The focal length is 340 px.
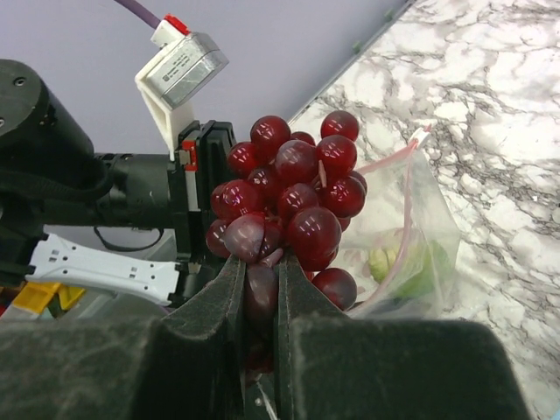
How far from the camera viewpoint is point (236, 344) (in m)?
0.08

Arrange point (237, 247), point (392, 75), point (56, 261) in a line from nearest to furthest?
point (237, 247) < point (56, 261) < point (392, 75)

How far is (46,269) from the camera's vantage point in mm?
451

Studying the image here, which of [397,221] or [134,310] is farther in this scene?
[134,310]

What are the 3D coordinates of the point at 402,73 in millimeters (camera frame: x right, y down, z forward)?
(237, -274, 673)

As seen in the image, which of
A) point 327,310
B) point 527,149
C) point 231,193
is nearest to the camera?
point 327,310

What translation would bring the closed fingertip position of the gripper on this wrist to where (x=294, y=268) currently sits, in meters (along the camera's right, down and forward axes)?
(0.010, -0.001, -0.032)

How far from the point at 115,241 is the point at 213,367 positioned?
781mm

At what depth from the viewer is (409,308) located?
1.337 ft

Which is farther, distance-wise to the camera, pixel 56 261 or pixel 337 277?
pixel 56 261

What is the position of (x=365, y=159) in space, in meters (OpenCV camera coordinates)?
(0.153, -0.098, 0.635)

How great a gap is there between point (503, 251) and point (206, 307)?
495mm

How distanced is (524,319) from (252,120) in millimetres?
618

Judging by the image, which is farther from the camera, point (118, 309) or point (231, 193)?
point (118, 309)

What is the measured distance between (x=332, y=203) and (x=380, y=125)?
21.77 inches

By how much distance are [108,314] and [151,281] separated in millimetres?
413

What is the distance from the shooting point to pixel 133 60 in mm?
582

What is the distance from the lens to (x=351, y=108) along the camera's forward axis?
70.2 cm

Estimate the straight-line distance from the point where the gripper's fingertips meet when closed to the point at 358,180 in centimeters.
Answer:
5.2

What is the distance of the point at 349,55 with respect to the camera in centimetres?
80.7

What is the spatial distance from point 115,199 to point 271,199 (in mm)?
141

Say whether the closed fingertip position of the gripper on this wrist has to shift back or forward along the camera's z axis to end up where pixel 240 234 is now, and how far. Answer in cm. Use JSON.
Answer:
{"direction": "back", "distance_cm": 2.8}

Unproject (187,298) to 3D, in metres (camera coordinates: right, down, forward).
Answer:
(-0.146, 0.132, 0.525)

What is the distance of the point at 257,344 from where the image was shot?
10.6 centimetres

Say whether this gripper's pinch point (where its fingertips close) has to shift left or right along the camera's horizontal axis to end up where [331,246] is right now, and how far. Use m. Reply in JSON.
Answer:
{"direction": "right", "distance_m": 0.024}

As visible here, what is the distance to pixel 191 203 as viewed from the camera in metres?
0.23

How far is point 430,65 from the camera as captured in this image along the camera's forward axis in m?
0.65
